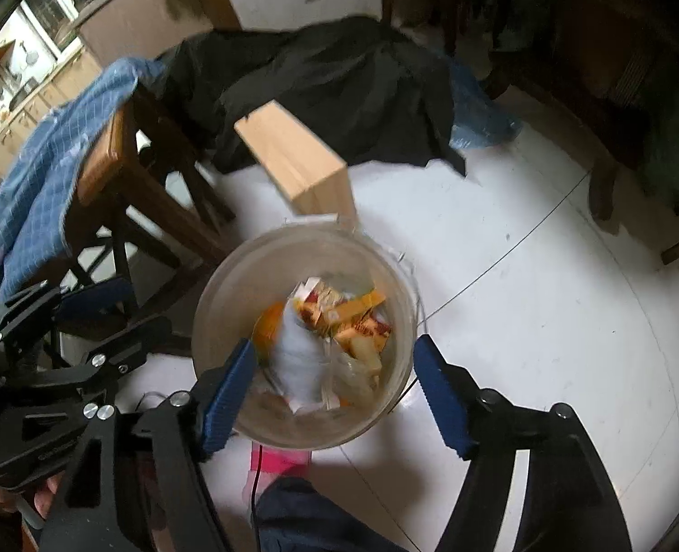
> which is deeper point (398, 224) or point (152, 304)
point (398, 224)
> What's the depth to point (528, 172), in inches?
21.9 in
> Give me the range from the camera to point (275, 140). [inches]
15.1 in
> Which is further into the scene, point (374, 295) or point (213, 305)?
point (374, 295)
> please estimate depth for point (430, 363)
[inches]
3.8 in
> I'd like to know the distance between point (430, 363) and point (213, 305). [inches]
11.0 in
